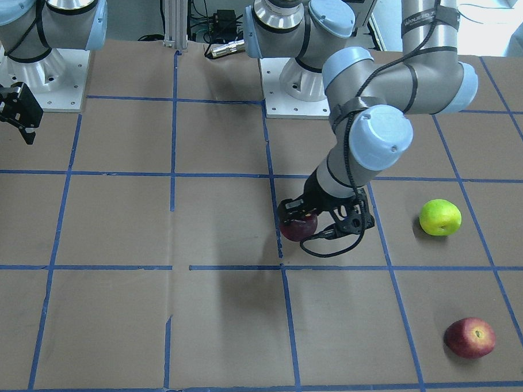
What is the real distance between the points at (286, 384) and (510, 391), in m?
0.43
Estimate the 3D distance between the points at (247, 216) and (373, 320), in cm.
34.0
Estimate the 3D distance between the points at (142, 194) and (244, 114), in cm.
36.5
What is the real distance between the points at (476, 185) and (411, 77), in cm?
57.8
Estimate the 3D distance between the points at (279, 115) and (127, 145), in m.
0.41
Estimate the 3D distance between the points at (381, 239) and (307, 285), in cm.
21.3
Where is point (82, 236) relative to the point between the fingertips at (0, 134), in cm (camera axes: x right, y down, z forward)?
3.3, 16.9, 29.1
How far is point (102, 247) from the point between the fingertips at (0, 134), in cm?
34.8
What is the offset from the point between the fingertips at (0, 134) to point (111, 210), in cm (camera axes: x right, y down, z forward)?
9.0, 11.3, 32.6
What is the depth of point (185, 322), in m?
0.80
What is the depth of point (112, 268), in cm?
84.4
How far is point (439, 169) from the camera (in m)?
1.02
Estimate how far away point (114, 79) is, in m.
1.12
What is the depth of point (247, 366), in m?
0.77
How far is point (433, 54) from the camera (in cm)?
58.0
